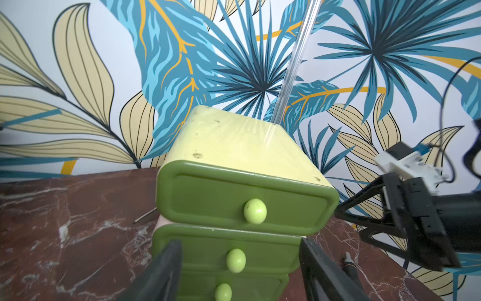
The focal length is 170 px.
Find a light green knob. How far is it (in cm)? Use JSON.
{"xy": [236, 260], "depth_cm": 19.4}
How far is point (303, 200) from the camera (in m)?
0.183
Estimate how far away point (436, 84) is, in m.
0.410
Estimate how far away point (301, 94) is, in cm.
68.6
